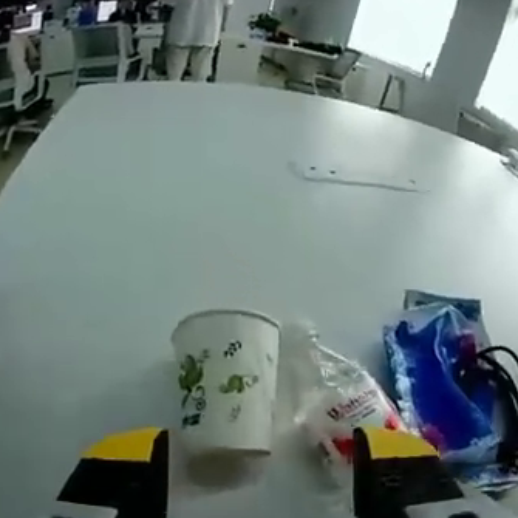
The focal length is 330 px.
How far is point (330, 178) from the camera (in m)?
0.490
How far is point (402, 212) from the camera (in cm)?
47.0
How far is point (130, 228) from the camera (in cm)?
32.3
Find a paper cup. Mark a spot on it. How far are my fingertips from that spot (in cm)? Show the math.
Where the fingertips would meet: at (255, 413), depth ≈ 12.4 cm
Paper cup: at (226, 348), depth ≈ 17.8 cm
Forward = object depth - fingertip depth = 17.8 - 12.4 = 5.4 cm
Right of the fingertips ≈ -1.7 cm
Down from the fingertips ≈ -1.7 cm
Straight-line distance = √(forward² + right² + down²) = √(5.4² + (-1.7)² + (-1.7)²) = 5.9 cm
